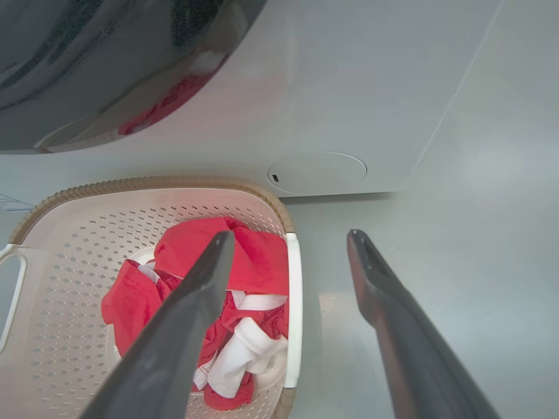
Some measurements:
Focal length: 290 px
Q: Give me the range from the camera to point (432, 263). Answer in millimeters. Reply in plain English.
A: The range from the camera to point (432, 263) is 327 millimeters.
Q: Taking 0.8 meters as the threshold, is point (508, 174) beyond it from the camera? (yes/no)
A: no
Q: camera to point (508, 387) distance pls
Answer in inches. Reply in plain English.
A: Point (508, 387) lies at roughly 10.2 inches from the camera.
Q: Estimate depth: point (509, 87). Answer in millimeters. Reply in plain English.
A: The distance from the camera to point (509, 87) is 384 millimeters.
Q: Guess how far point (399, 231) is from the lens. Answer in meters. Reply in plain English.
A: Along the camera's viewing axis, point (399, 231) is 0.352 meters out.
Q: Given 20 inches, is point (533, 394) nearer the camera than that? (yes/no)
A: yes
